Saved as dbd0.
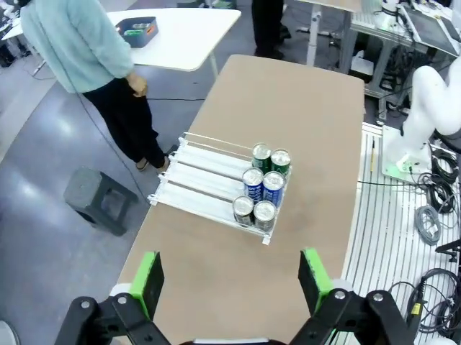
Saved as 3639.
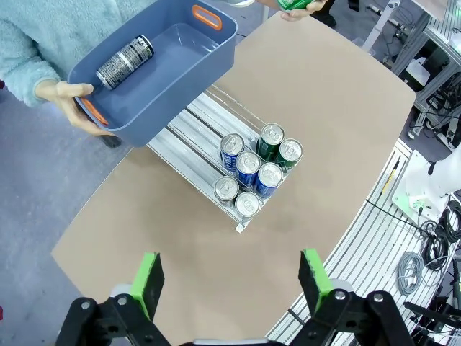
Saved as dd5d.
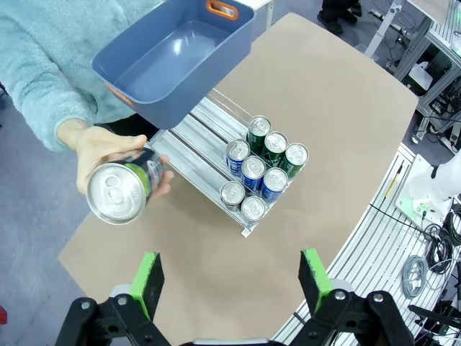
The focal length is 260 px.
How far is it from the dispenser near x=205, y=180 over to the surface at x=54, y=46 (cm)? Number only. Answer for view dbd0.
80.2

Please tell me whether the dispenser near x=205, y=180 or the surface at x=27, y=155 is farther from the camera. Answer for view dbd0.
surface at x=27, y=155

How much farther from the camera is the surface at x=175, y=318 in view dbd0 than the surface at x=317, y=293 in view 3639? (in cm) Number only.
51.7

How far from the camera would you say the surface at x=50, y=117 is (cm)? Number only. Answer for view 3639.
169.8

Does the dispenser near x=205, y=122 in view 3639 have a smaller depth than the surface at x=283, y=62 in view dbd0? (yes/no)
yes

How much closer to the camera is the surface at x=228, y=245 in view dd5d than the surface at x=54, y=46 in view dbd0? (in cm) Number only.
11.1

